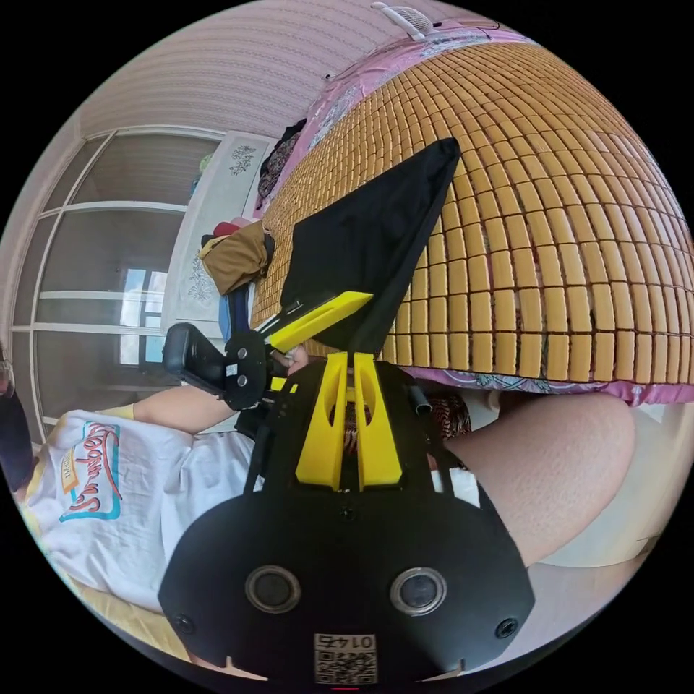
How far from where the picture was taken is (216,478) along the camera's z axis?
0.20m

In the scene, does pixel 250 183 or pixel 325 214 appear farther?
pixel 250 183

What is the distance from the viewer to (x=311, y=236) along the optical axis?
426 mm

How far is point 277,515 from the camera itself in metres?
0.04

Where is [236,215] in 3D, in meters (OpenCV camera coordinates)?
(-0.784, -0.990, 1.133)

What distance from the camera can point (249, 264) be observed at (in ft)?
2.35

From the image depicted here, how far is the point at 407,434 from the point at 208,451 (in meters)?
0.30

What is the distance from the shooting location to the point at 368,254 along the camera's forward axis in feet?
0.92

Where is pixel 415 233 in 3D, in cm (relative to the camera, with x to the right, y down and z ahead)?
(8.2, -14.1, 20.7)

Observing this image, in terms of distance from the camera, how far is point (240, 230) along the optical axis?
673mm

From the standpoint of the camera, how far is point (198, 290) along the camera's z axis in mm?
1072

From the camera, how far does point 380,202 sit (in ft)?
0.85

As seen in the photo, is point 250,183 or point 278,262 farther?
point 250,183

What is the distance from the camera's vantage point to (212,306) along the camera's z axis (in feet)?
3.70

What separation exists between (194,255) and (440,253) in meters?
1.49

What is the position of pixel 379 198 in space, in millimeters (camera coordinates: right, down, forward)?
(54, -243, 261)

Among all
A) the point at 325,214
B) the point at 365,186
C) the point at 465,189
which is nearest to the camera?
the point at 465,189

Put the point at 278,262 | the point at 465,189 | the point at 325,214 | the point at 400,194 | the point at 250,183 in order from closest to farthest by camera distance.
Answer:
the point at 465,189, the point at 400,194, the point at 325,214, the point at 278,262, the point at 250,183

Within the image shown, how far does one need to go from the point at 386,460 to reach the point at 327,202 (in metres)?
0.55

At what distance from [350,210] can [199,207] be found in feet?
4.82

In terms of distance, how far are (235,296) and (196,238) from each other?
0.76 metres

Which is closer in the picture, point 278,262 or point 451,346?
point 451,346

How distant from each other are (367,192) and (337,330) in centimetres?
24.9
